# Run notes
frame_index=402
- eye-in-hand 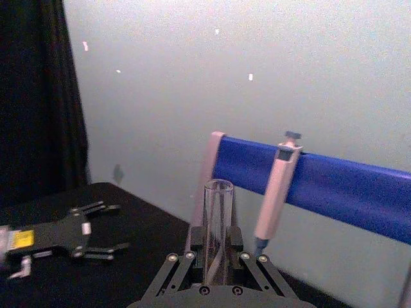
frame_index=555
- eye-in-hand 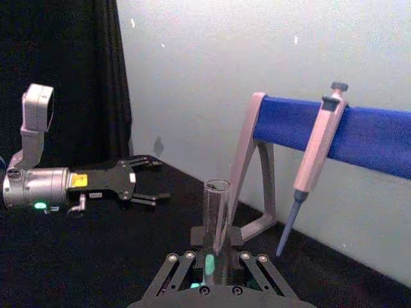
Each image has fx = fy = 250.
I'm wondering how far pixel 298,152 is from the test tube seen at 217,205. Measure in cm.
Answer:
The direct distance between the test tube seen at 217,205 and pixel 298,152 works out to 40.0 cm.
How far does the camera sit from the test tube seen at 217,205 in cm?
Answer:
In this image, the depth of the test tube seen at 217,205 is roughly 13.6 cm.
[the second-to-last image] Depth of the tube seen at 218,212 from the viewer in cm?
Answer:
From where the picture was taken, the tube seen at 218,212 is about 13.8 cm away.
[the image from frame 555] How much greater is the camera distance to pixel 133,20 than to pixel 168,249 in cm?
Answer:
From the viewpoint, pixel 133,20 is farther than pixel 168,249 by approximately 40.7 cm.
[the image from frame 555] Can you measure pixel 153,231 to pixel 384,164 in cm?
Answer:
distance from pixel 153,231 to pixel 384,164 is roughly 40.1 cm
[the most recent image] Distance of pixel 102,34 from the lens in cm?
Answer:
The z-distance from the camera to pixel 102,34 is 91.0 cm.
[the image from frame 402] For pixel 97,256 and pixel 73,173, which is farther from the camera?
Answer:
Between pixel 73,173 and pixel 97,256, the one that lies farther from the camera is pixel 73,173.
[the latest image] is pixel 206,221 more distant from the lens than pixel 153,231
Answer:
No
